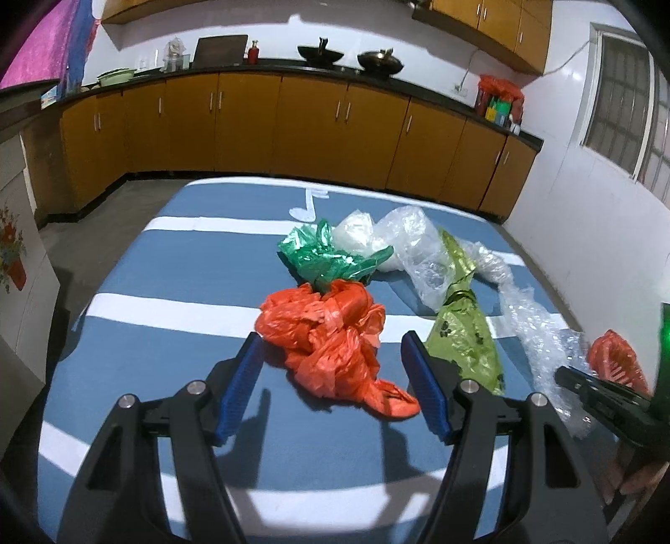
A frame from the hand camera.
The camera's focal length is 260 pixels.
[request] Depth comparison between the dark green bag at column 327, row 255 and the light green paw-print bag at column 461, row 335: which is farther?
[reply] dark green bag
[request] Need depth of the blue striped bed at column 168, row 272 from the camera. Give it in centimeters. Number only.
[reply] 20.1
[request] What's the z-distance of the crumpled orange plastic bag at column 318, row 322 from the camera? Give it in centimeters. Number only.
[reply] 14.0
[request] between the surface at column 455, row 355 and the surface at column 272, row 94 which is further from camera
[reply] surface at column 272, row 94
[request] Now determine: the surface at column 378, row 145 or the surface at column 247, row 442, which is farther from the camera?
[reply] surface at column 378, row 145
[request] How far would I have to move to get from the light green paw-print bag at column 461, row 335 to the crumpled orange plastic bag at column 318, row 322 in a straight line? Give it in centimeters. Number only.
[reply] 11.2
